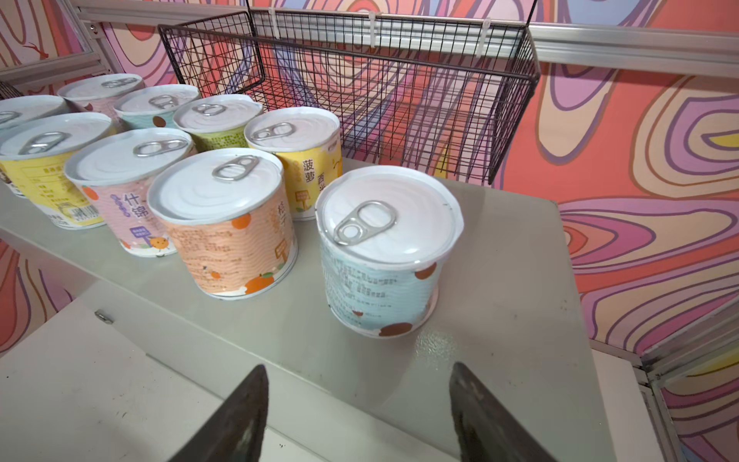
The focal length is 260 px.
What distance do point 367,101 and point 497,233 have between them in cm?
31.9

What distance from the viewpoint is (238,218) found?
134 millimetres

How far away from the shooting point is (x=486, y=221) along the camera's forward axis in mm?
219

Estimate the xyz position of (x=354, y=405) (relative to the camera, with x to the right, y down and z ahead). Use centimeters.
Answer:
(0.0, 8.1, 12.8)

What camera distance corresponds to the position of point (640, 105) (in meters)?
0.307

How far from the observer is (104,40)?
55.1 cm

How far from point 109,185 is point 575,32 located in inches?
16.54

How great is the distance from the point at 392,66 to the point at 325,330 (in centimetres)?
37.8

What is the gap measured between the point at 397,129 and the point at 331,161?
0.896 ft

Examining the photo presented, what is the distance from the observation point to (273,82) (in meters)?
0.480

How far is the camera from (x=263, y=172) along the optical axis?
16.4 centimetres

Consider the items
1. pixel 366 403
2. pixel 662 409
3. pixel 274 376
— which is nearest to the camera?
pixel 366 403

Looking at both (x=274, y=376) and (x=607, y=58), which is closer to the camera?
(x=274, y=376)

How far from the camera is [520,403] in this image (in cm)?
12.8

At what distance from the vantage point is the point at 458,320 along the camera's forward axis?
0.158 metres

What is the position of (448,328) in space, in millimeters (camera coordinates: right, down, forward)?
(56, 55, 154)

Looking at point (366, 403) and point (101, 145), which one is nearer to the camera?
point (366, 403)

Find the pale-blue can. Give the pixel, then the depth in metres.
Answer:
(383,260), 0.112 metres
